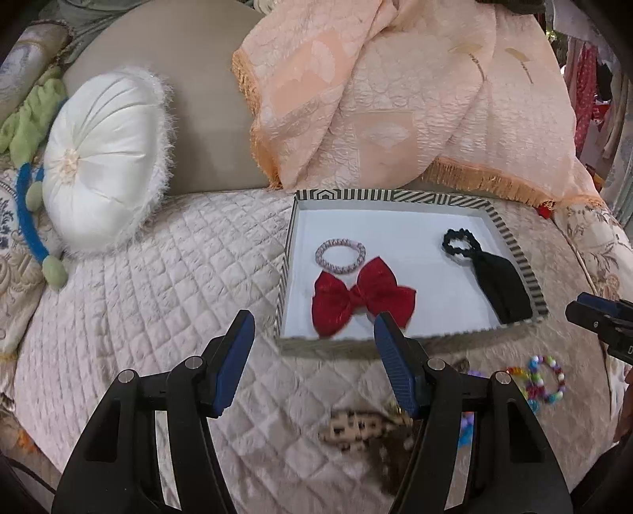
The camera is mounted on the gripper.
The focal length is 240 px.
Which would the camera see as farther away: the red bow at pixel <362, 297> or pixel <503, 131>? Measured from the camera, the farther of the red bow at pixel <362, 297> and pixel <503, 131> is pixel <503, 131>.
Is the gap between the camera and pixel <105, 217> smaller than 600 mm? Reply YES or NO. YES
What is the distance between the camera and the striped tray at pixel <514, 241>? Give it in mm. From where the picture was taken, the striped tray at pixel <514, 241> is about 271 mm away.
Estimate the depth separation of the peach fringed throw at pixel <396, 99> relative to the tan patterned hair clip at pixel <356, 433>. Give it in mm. The peach fringed throw at pixel <396, 99> sits deeper in the scene than the tan patterned hair clip at pixel <356, 433>, by 163 mm.
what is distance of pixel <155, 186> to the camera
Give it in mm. Looking through the camera, pixel <155, 186> is about 326 mm away.
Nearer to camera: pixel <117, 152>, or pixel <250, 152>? For pixel <117, 152> versus pixel <250, 152>, closer to the camera is pixel <117, 152>.
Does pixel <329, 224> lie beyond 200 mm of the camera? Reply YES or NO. YES
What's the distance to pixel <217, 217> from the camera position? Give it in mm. The camera sees pixel <217, 217> at a depth of 390 mm.
